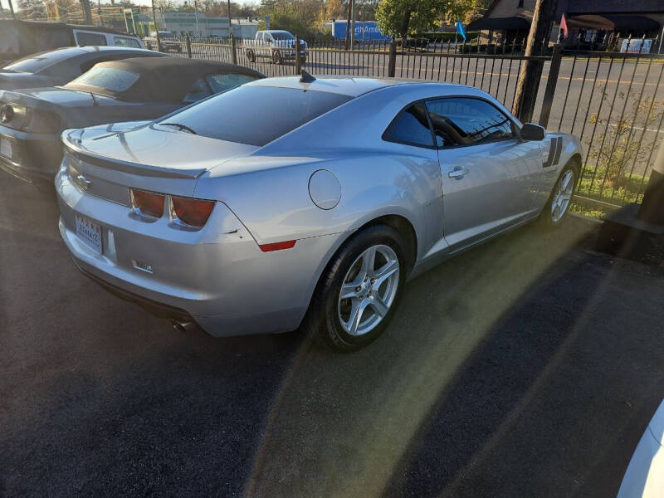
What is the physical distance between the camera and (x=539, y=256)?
14.4 feet

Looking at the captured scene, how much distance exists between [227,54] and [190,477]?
52.6 feet

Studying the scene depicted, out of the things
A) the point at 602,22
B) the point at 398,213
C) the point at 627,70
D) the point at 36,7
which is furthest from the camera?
the point at 36,7

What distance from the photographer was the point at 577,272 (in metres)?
4.13

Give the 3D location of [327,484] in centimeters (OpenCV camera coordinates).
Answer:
(-2, 102, 205)

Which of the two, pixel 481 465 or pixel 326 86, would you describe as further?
pixel 326 86

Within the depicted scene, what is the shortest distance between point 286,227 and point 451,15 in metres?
46.6

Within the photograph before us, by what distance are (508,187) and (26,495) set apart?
3560 millimetres

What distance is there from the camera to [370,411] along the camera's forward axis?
2.47 m

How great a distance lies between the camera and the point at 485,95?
3885 mm

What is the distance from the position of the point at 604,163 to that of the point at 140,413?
650 cm

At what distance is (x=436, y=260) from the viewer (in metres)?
3.37

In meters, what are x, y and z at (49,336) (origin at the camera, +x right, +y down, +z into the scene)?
(-1.78, 0.55, 2.99)

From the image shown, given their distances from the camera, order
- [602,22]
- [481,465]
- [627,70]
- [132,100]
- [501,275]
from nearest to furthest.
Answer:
[481,465] → [501,275] → [132,100] → [627,70] → [602,22]

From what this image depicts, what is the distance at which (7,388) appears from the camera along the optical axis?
8.31ft

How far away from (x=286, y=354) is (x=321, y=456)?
32.3 inches

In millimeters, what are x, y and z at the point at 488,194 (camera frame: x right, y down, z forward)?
(1174, -408, 3559)

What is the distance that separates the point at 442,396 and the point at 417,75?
52.1ft

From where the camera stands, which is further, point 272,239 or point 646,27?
point 646,27

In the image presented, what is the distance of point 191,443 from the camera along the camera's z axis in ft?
7.36

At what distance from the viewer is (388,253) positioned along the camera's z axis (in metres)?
2.92

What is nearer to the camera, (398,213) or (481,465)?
(481,465)

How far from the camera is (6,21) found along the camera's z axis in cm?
852
